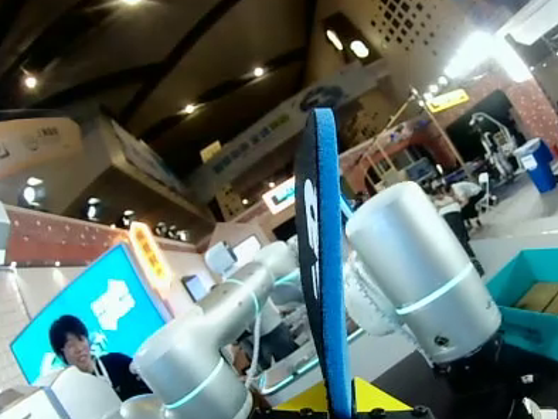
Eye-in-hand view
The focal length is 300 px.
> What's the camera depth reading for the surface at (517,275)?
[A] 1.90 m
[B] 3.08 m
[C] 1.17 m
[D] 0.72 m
D
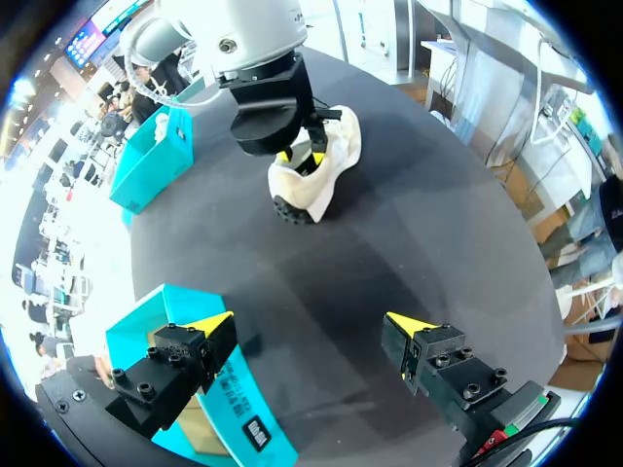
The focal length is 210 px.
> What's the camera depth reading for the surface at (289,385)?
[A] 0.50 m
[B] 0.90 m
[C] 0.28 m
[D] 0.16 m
C
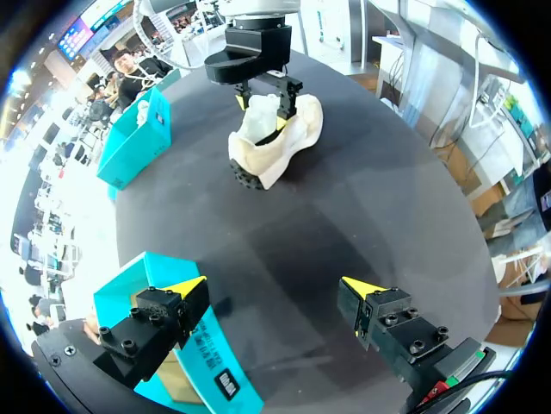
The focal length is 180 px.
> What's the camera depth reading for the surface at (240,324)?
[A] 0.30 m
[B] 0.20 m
A
